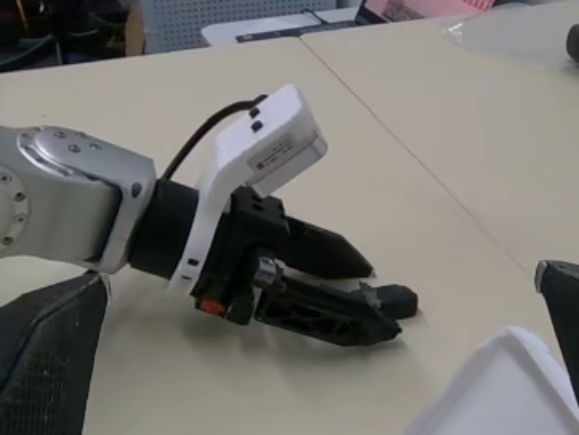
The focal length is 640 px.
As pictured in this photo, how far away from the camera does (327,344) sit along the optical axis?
1.093 ft

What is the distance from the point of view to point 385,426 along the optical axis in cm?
29.0

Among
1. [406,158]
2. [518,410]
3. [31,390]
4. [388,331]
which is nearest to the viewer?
[31,390]

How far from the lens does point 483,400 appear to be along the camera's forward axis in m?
0.222

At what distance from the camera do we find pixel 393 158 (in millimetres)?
506

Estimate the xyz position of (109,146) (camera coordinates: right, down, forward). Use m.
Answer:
(-0.084, -0.033, 0.294)

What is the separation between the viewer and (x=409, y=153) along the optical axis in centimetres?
51.1

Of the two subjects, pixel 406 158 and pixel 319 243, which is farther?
pixel 406 158

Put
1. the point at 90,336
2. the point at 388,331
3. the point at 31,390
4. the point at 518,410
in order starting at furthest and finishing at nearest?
the point at 388,331
the point at 518,410
the point at 90,336
the point at 31,390

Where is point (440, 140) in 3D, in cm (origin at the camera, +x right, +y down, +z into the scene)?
(12.5, -6.4, 53.0)

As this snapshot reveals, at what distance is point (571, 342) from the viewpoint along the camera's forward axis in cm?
9.5

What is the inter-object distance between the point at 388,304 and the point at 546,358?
14.2cm

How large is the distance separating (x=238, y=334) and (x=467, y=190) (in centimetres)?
21.8

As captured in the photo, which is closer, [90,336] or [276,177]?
[90,336]

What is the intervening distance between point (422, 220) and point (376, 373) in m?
0.145

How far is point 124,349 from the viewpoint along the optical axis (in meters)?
0.327

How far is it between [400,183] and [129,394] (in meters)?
0.257

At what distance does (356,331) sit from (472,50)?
1.572 feet

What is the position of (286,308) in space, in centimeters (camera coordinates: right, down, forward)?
(-0.2, 4.5, 30.9)

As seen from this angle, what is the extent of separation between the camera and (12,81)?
2.185ft

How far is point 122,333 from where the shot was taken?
337mm

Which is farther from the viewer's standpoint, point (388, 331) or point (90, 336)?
point (388, 331)
